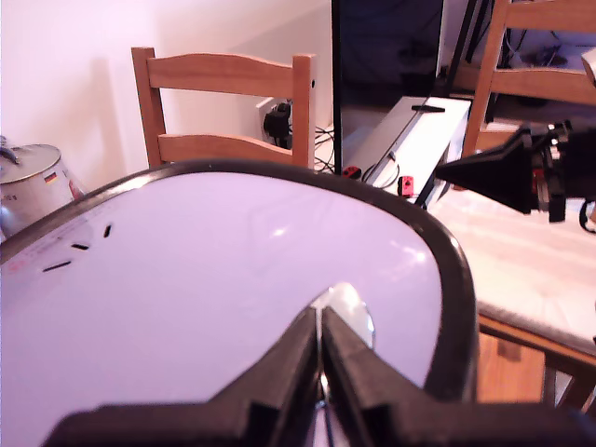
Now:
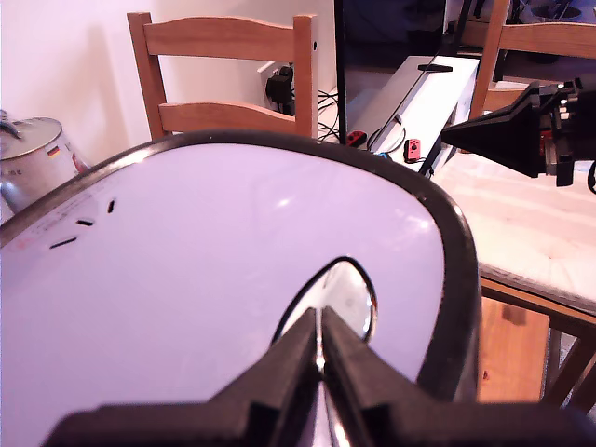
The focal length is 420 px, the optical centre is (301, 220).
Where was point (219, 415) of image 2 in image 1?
on the gripper
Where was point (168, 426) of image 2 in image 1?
on the gripper
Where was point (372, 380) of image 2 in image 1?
on the gripper
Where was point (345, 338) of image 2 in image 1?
on the gripper
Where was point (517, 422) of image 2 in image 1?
on the gripper
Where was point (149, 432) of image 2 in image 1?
on the gripper
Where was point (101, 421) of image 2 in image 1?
on the gripper
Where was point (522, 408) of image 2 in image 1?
on the gripper
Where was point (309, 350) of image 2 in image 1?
on the gripper
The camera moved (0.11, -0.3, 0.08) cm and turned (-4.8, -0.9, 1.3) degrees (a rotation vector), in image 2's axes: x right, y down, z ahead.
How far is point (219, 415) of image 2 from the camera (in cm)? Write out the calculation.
Same point in image 1: it moves with the camera, so can't triangulate
Estimated depth: about 5.6 cm
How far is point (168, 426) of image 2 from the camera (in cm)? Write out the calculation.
Same point in image 1: it moves with the camera, so can't triangulate
Estimated depth: about 5.4 cm
